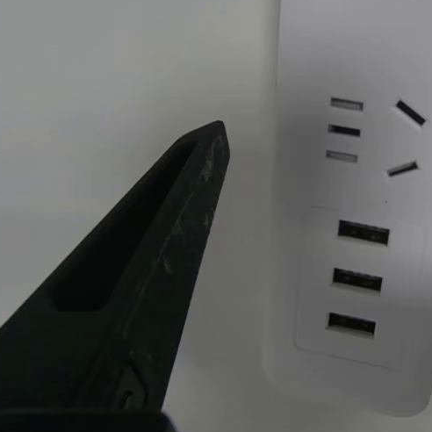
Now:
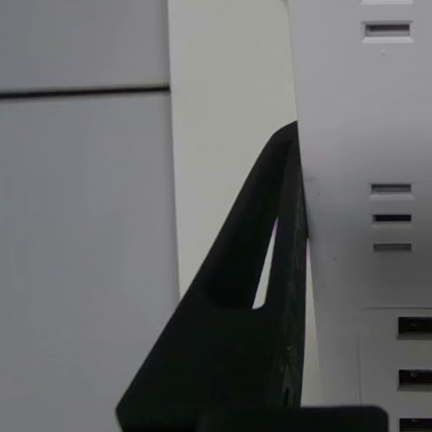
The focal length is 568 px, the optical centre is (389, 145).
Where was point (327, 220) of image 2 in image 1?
moved
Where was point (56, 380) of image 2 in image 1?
out of view
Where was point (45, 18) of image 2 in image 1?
out of view
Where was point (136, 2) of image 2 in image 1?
out of view
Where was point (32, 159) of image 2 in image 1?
out of view
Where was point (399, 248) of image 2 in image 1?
moved
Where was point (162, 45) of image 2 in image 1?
out of view
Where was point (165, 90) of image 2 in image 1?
out of view
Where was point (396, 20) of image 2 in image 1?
moved
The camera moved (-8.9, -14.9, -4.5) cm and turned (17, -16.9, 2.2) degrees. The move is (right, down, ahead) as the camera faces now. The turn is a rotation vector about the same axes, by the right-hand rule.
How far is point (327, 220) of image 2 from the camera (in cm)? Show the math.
Same point in image 1: it moved, so can't triangulate
Estimated depth ≈ 10.7 cm
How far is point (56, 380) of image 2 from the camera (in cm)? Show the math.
Same point in image 1: out of view, so can't triangulate
Estimated depth ≈ 24.6 cm
